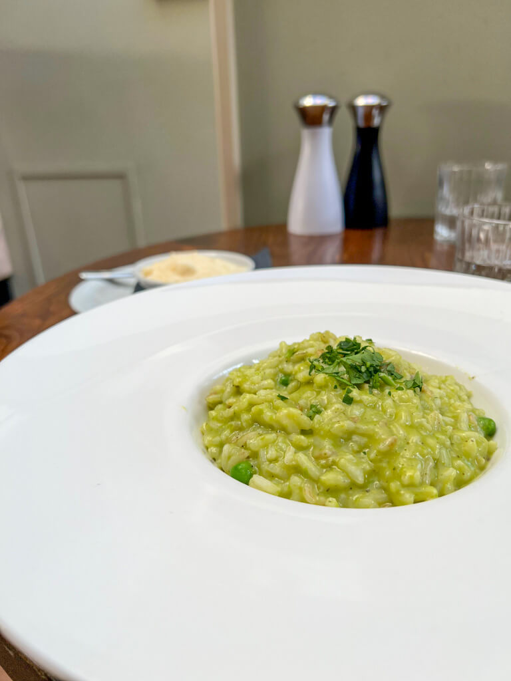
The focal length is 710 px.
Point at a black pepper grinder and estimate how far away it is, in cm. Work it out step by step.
Pixel: (366, 167)
Endpoints: (364, 228), (368, 94)
Size in pixels = sqrt((368 - 364)**2 + (228 - 94)**2) = 134 px
Actual size ~ 14.7 cm
Distance from the camera = focal length * actual size / size in pixels = 710 * 14.7 / 134 = 77.9 cm
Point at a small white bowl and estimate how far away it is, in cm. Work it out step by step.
Pixel: (208, 253)
Endpoints: (134, 271), (251, 257)
Size in pixels = sqrt((251 - 134)**2 + (271 - 257)**2) = 118 px
Actual size ~ 10.8 cm
Distance from the camera = focal length * actual size / size in pixels = 710 * 10.8 / 118 = 65.0 cm
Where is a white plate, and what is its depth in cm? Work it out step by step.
Pixel: (126, 286)
Endpoints: (67, 299), (247, 255)
Size in pixels = sqrt((247 - 67)**2 + (299 - 255)**2) = 185 px
Actual size ~ 16.4 cm
Distance from the camera = focal length * actual size / size in pixels = 710 * 16.4 / 185 = 62.9 cm
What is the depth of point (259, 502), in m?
0.351
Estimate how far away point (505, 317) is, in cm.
47.1
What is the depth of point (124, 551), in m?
0.327
